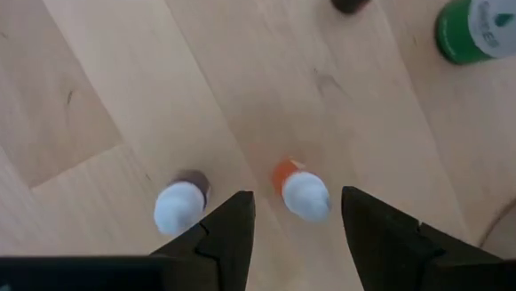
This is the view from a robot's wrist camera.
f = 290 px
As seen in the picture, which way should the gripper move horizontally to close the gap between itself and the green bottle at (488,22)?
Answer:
Right
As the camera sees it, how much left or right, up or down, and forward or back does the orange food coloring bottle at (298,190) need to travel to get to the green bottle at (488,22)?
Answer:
8.0 centimeters to the right, then 6.8 centimeters up, then 1.3 centimeters forward
